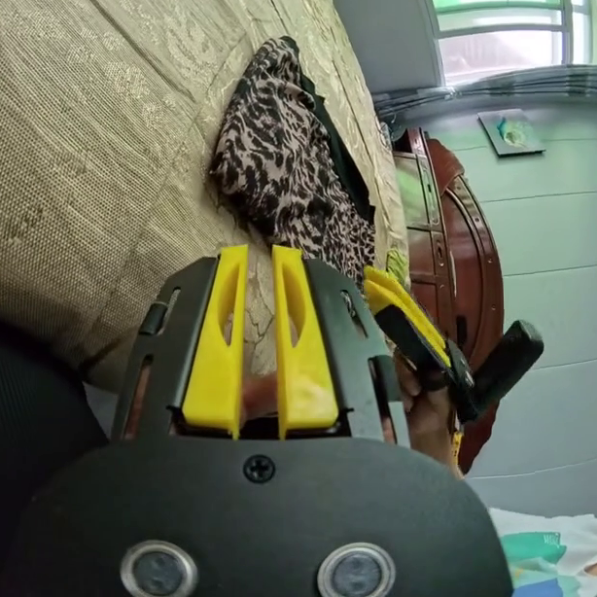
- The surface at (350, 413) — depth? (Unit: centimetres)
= 6.9
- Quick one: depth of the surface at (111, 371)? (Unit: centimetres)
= 16.8
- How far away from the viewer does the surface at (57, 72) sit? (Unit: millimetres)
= 74
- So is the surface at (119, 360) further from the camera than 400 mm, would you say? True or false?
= False.
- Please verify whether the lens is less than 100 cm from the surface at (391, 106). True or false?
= False.
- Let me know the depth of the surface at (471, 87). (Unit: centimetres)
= 189.6
